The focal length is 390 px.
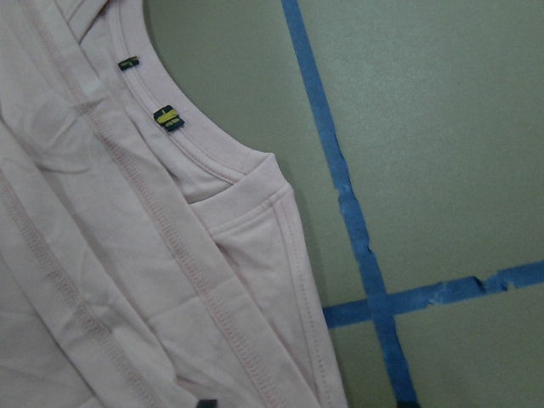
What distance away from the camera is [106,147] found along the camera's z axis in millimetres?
219

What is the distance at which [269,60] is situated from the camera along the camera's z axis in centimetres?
23.0

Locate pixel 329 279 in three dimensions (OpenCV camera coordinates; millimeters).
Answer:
(26, 36, 184)

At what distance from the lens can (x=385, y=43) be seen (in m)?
0.227

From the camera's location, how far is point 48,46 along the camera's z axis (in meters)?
0.245

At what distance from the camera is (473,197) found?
0.626 ft

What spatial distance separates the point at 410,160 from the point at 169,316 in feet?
0.467

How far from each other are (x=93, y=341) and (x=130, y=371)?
0.024m

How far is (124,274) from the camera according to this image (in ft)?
0.637

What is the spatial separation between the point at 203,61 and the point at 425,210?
150mm

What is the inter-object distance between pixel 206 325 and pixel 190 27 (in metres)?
0.176

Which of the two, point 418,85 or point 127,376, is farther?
point 418,85

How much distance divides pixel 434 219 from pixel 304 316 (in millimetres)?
78

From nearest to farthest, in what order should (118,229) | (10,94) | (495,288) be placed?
(495,288) → (118,229) → (10,94)

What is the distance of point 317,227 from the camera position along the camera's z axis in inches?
7.58

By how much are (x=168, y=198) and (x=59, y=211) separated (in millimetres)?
59

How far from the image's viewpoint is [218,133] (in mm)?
215

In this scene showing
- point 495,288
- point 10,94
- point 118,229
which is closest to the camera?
point 495,288

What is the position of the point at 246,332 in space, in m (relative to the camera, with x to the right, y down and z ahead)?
(-0.012, 0.058, 0.176)

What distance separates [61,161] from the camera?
0.218m

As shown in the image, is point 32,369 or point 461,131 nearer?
point 32,369

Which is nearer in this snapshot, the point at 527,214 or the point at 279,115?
the point at 527,214

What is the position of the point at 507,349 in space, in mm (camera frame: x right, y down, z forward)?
(100, 63, 167)
